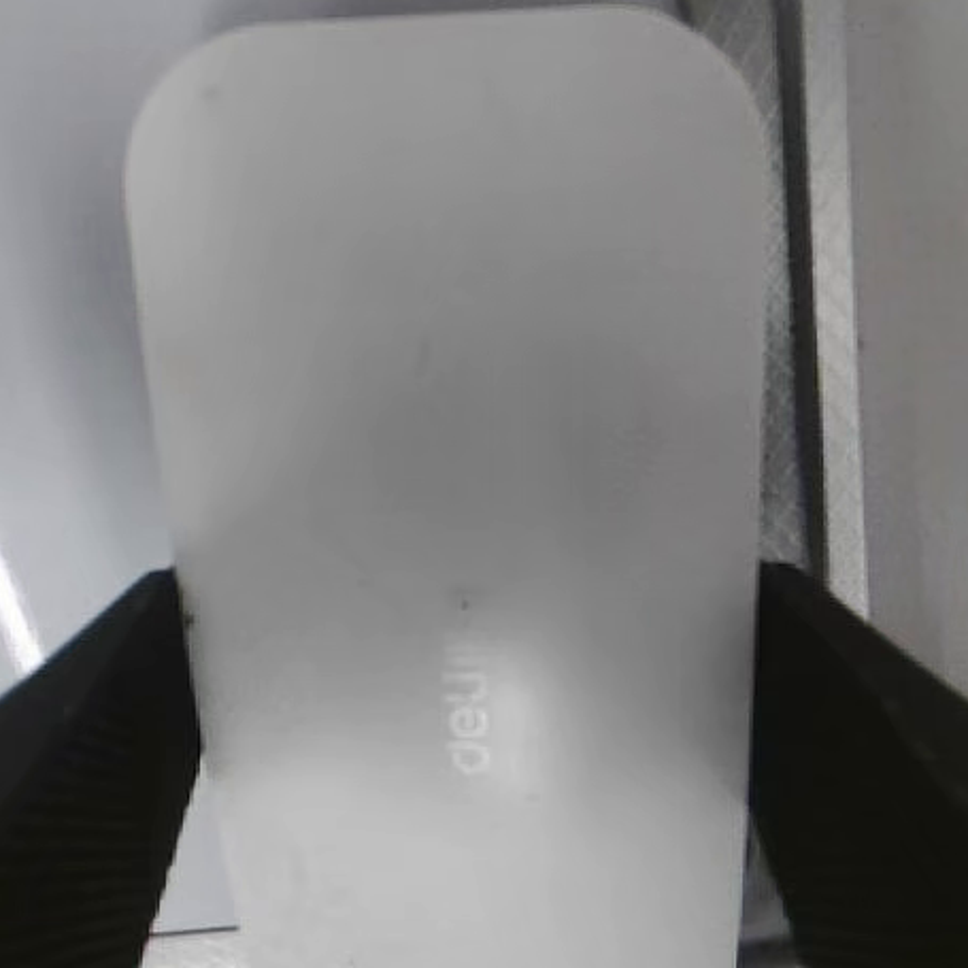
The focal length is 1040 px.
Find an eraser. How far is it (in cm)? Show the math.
Location: (452, 371)
Endpoints: (167, 487), (758, 487)
Size in the image = 758 - 167 = 591 px
Real size ≈ 6.0 cm
Depth = focal length × real size / size in the image = 1040 × 6.0 / 591 = 10.6 cm
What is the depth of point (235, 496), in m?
0.11
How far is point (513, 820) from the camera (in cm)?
11.9
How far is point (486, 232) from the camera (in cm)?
9.7
